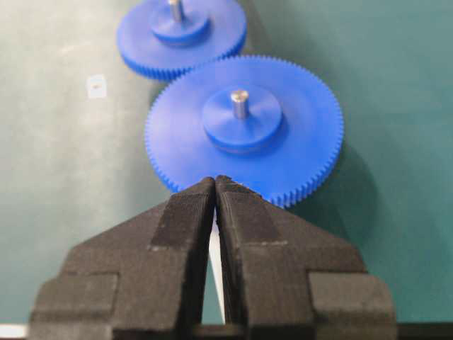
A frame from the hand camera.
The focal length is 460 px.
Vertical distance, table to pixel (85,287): 25.2 cm
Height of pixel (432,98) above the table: 0.0 cm
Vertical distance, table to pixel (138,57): 5.3 cm
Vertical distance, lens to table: 31.1 cm
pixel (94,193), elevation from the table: 0.0 cm
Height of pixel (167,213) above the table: 23.0 cm
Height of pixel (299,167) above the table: 5.1 cm
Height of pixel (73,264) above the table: 25.0 cm
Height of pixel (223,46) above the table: 5.1 cm
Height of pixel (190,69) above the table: 4.9 cm
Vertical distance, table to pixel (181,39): 5.8 cm
